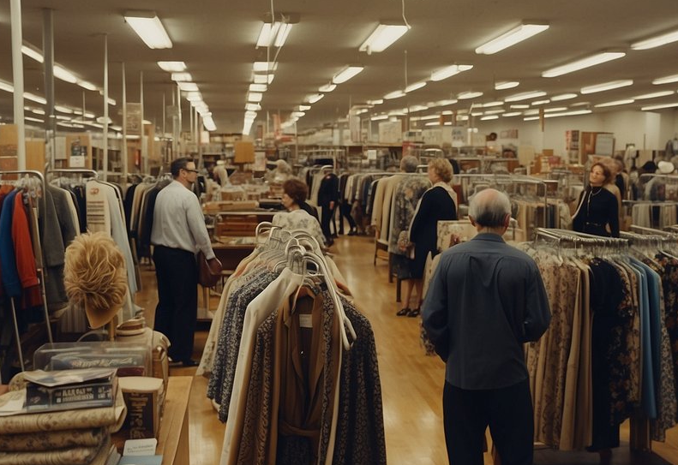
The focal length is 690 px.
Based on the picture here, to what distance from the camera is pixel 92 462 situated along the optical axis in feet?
7.30

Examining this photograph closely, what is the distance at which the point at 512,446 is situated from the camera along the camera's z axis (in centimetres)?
298

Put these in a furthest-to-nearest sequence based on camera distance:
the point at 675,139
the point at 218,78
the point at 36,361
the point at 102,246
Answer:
the point at 675,139 > the point at 218,78 > the point at 102,246 > the point at 36,361

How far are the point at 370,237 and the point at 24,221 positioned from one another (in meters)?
11.8

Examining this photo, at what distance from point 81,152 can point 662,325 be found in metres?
6.01

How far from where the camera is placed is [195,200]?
5.89 meters

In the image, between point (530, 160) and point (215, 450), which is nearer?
point (215, 450)

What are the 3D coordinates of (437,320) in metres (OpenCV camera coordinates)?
(0.44, 0.40, 3.09)

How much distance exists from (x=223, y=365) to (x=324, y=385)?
0.97 meters

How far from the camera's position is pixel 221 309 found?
442 centimetres

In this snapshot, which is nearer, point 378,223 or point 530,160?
point 378,223

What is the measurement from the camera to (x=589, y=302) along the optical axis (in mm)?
3627

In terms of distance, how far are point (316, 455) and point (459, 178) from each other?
24.3 feet

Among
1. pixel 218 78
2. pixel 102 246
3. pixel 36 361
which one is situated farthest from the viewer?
pixel 218 78

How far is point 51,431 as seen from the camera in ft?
7.16

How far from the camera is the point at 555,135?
3063cm

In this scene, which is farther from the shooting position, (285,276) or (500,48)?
(500,48)

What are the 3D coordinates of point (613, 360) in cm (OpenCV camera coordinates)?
(146, 69, 364)

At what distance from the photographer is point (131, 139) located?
43.8 feet

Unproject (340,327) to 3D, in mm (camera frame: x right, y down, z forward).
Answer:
(6, 346, 2490)

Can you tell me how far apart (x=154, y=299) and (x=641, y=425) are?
6.69m

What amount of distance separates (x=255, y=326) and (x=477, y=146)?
45.2ft

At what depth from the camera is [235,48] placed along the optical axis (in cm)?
1140
